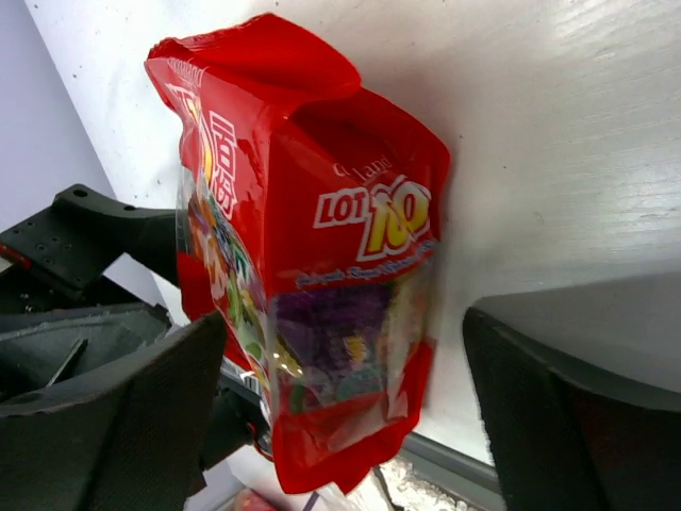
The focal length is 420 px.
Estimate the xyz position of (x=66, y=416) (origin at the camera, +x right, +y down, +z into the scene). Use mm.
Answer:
(-46, 25, 67)

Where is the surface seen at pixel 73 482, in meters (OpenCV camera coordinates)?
(-0.046, 0.037, 0.070)

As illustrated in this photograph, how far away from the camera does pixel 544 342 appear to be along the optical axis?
0.129 metres

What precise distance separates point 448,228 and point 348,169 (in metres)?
0.054

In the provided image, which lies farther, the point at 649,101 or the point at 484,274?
the point at 484,274

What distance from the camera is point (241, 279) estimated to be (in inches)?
5.31

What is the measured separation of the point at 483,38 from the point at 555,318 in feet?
0.262

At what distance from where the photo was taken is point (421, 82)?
0.126 m

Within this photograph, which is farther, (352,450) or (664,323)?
(352,450)

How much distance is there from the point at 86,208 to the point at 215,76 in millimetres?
194

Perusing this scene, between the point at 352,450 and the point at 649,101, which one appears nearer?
the point at 649,101

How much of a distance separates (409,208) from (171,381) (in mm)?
77

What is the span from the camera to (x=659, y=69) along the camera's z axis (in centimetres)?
8.1

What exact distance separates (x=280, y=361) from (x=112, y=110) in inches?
17.50

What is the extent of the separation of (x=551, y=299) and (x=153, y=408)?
0.356 ft

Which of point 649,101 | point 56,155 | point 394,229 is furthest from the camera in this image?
point 56,155

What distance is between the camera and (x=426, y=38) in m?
0.119

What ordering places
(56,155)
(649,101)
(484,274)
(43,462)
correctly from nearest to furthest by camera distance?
(43,462), (649,101), (484,274), (56,155)

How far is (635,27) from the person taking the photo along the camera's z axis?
0.082 metres

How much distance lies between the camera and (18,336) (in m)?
0.159

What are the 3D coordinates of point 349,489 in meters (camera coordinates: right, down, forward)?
(0.000, 0.094, 0.173)

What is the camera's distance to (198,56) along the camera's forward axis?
113 mm

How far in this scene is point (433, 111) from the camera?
12.7 cm
